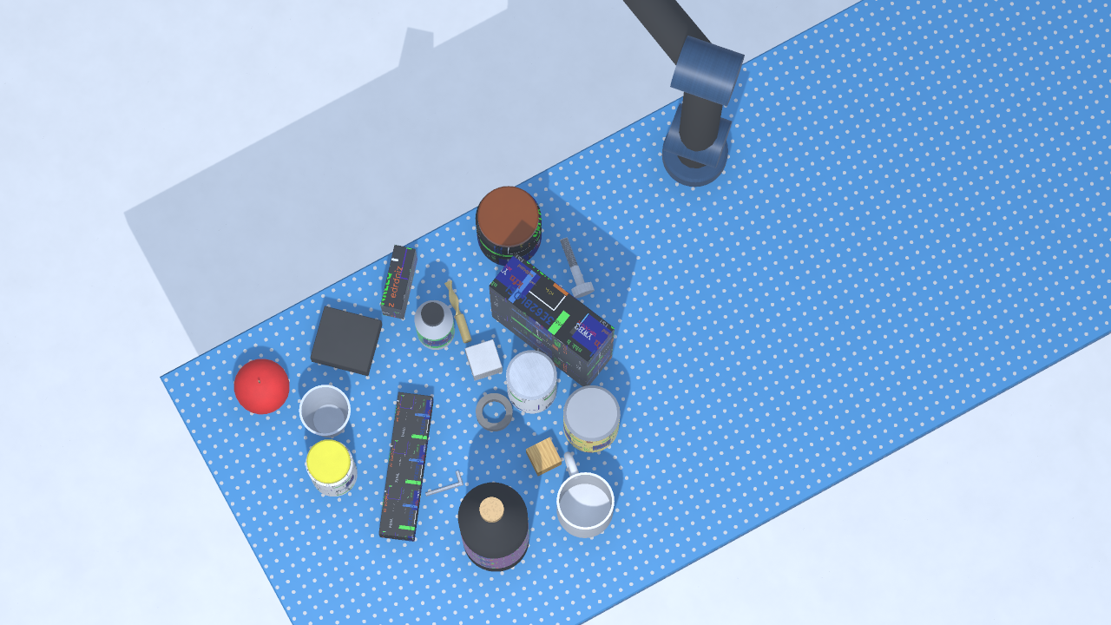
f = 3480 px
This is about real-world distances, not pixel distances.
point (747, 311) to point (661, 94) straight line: 0.9 meters
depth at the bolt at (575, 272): 4.6 meters
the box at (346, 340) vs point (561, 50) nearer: The box at (346, 340)
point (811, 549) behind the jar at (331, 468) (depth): 0.8 meters
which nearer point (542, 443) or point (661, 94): Point (542, 443)
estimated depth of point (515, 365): 4.5 meters
